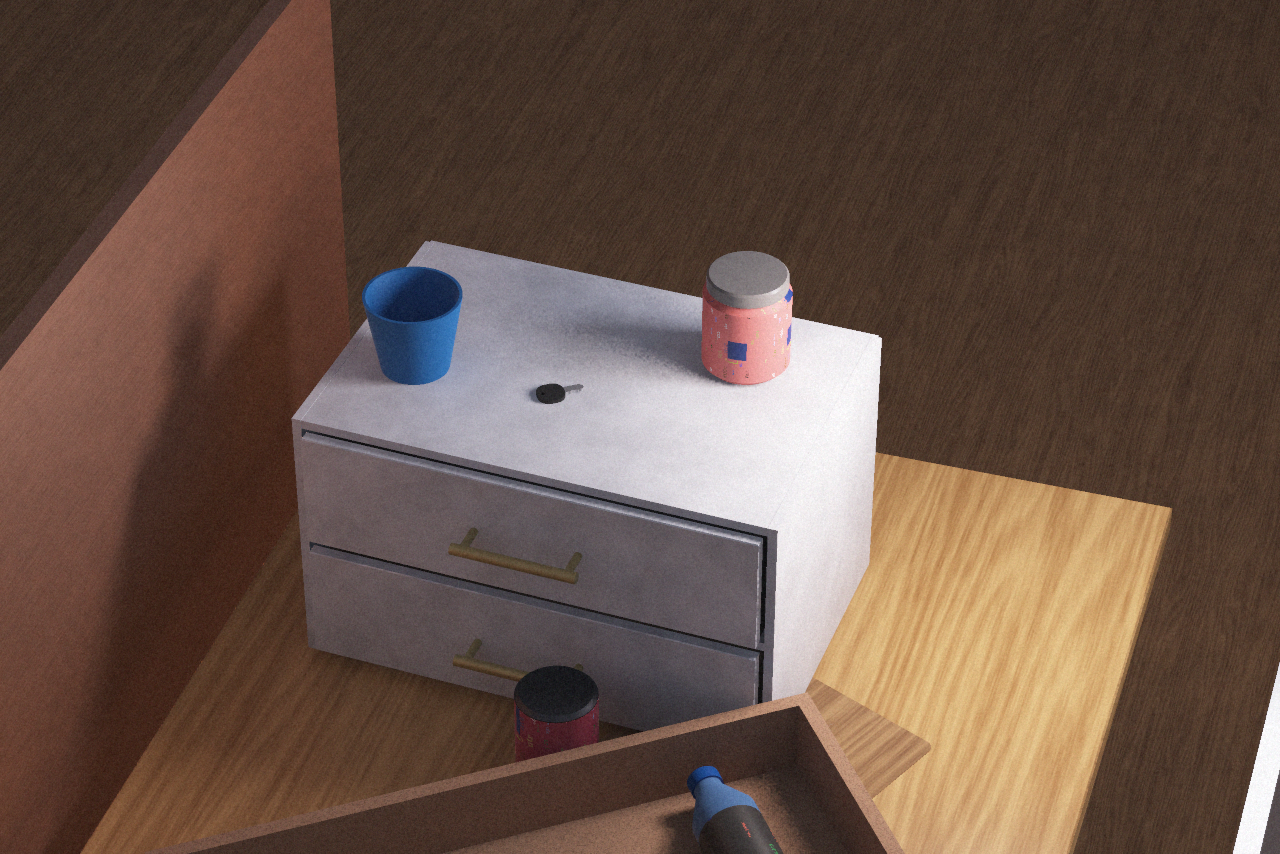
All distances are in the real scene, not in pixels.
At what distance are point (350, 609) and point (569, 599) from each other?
9.00 inches

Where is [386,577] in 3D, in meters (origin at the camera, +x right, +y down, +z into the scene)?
(-0.229, 0.136, 3.064)

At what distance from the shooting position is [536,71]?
538.6cm

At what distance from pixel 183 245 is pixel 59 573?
1.089ft

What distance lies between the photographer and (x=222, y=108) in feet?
10.125

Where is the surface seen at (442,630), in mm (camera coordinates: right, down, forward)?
(-179, 185, 3077)

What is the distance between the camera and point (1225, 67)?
5402 mm

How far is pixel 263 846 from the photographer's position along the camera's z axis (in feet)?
9.407

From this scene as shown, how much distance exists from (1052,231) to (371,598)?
2166 millimetres

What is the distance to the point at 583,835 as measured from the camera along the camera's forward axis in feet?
9.724

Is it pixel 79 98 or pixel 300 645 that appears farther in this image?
pixel 79 98

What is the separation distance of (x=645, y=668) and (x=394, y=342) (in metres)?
0.366

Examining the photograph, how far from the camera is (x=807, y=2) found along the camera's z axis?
5.563 m

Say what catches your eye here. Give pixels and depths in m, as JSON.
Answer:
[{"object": "cup", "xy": [413, 322], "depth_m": 2.994}, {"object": "key", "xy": [555, 392], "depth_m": 3.034}]

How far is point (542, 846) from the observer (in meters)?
2.953

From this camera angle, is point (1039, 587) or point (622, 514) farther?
point (1039, 587)

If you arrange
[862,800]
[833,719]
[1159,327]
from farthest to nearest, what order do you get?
1. [1159,327]
2. [833,719]
3. [862,800]

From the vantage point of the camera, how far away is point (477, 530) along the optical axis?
2989 millimetres
